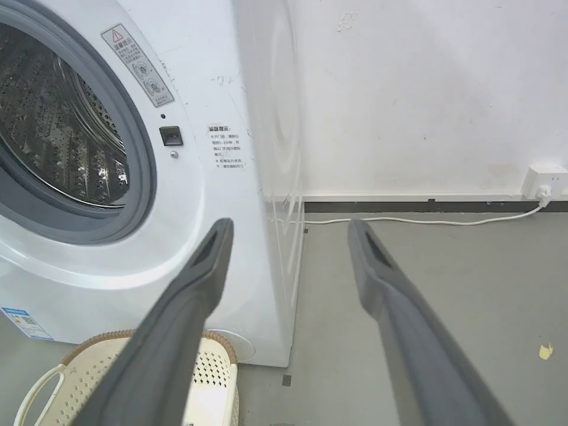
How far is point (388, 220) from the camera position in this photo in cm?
90.3

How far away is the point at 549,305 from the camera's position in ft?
2.052

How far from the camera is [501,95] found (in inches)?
27.83

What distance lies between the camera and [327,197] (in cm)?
92.1

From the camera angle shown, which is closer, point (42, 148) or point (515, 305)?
point (42, 148)

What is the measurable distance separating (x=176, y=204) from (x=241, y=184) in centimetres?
11.0

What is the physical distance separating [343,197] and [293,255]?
362mm

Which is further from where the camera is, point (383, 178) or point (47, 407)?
point (383, 178)

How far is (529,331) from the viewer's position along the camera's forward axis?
1.923 ft

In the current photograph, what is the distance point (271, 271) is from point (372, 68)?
0.585m

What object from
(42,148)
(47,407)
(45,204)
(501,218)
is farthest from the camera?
(501,218)

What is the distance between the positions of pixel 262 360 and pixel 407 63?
0.738m

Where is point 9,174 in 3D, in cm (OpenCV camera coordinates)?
(-45.6, -6.3, 46.1)

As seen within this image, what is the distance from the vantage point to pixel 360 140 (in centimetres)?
81.0

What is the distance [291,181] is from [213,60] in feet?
1.124

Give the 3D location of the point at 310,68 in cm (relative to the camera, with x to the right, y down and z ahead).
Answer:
(6.7, -36.5, 72.2)

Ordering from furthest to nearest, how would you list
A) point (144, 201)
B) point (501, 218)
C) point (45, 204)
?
point (501, 218) → point (45, 204) → point (144, 201)

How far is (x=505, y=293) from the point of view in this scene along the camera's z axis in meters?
0.664

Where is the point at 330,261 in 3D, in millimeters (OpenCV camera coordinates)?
(127, 131, 798)

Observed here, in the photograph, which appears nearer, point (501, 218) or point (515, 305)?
point (515, 305)

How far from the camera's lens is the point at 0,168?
447 mm

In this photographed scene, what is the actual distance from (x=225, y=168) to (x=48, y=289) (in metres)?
0.445

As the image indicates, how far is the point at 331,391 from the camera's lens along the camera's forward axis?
53.1 cm
